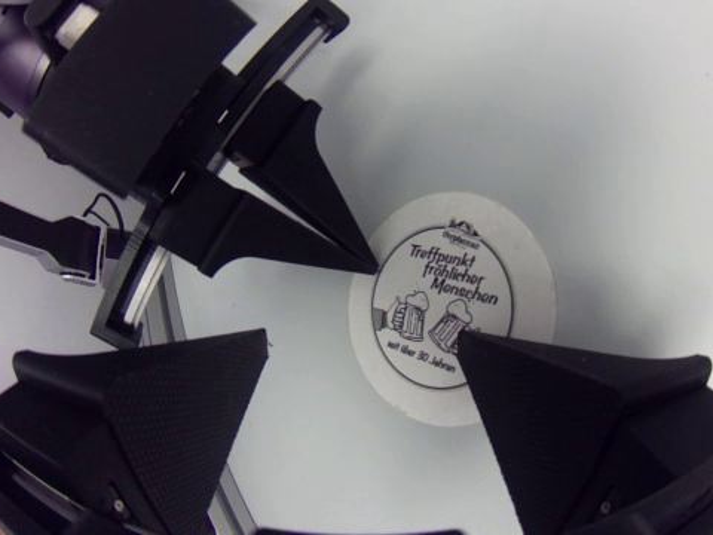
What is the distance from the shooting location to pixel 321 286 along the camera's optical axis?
0.193 meters

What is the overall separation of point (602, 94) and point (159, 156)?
0.526ft

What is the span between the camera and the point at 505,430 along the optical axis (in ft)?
0.260

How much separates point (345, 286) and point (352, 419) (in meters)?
0.072

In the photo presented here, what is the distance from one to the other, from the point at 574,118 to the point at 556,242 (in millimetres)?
52

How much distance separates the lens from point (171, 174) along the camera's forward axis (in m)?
0.089

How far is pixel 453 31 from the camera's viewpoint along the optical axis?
144 mm

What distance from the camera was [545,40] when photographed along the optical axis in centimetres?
11.0

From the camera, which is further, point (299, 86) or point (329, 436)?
point (299, 86)

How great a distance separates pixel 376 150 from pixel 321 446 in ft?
0.567

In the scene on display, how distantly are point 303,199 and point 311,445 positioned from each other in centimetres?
15.1

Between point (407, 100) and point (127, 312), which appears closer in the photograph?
point (127, 312)

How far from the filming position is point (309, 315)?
7.81 inches

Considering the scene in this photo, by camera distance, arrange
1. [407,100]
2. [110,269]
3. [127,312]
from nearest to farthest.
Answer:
1. [127,312]
2. [407,100]
3. [110,269]

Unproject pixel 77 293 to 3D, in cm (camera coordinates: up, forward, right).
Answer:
(-5.1, 42.9, -47.3)

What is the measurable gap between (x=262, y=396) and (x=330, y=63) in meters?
0.248

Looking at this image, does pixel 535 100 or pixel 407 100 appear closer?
pixel 535 100

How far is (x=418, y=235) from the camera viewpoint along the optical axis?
5.96 inches

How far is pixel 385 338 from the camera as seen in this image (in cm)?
15.8

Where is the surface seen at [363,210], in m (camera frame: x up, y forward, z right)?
(0.030, 0.177, 0.003)

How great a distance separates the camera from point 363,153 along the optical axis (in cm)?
18.1

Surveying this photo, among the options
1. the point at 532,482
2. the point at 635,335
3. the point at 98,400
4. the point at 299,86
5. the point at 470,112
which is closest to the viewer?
the point at 98,400

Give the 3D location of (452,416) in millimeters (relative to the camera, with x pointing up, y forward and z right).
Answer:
(-64, 130, 40)
